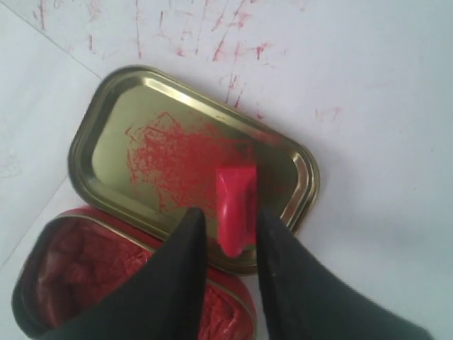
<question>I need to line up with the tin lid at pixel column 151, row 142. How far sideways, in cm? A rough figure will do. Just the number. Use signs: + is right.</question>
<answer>-4</answer>
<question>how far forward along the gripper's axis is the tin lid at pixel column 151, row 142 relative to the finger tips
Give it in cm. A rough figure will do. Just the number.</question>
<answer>9</answer>
